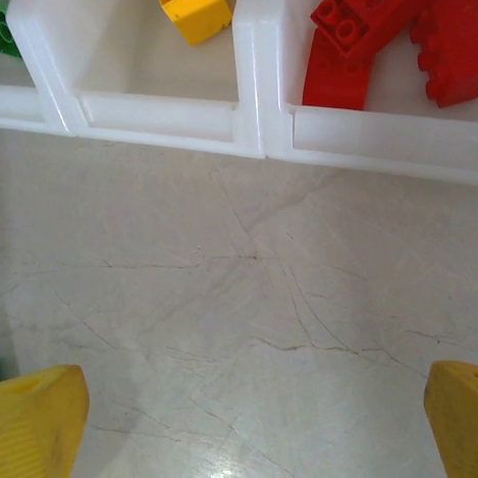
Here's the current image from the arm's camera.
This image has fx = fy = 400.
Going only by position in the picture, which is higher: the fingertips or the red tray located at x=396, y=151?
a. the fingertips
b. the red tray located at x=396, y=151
b. the red tray located at x=396, y=151
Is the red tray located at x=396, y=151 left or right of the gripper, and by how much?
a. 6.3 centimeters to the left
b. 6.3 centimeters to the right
b. 6.3 centimeters to the right
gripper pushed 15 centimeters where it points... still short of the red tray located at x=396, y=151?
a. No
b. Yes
a. No
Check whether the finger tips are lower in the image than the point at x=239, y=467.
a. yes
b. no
b. no
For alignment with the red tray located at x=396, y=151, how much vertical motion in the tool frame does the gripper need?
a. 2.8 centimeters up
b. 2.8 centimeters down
a. 2.8 centimeters up
